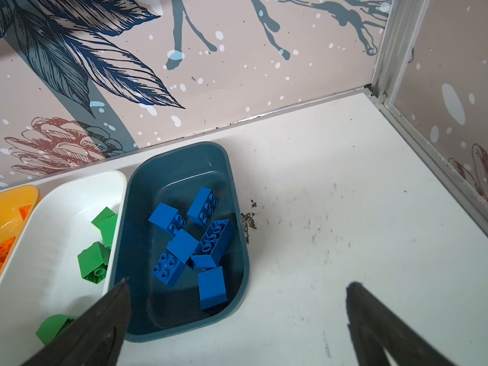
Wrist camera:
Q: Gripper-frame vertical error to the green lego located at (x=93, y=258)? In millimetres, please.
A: 162 mm down
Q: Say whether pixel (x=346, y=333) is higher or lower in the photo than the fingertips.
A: lower
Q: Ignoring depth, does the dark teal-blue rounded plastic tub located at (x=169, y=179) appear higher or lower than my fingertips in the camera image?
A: higher
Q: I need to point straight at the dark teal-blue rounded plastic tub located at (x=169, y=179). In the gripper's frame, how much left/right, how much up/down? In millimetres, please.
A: 121 mm left; 107 mm down
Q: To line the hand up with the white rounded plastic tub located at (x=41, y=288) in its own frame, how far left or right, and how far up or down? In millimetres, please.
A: 291 mm left; 209 mm down
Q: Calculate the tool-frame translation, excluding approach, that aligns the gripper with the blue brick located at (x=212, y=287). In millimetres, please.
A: 29 mm left; 146 mm down
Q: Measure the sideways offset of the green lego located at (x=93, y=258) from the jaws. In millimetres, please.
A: 205 mm left
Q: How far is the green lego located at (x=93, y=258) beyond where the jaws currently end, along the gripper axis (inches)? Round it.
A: approx. 6 in
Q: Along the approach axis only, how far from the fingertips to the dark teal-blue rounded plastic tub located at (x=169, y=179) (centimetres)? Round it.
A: approx. 28 cm
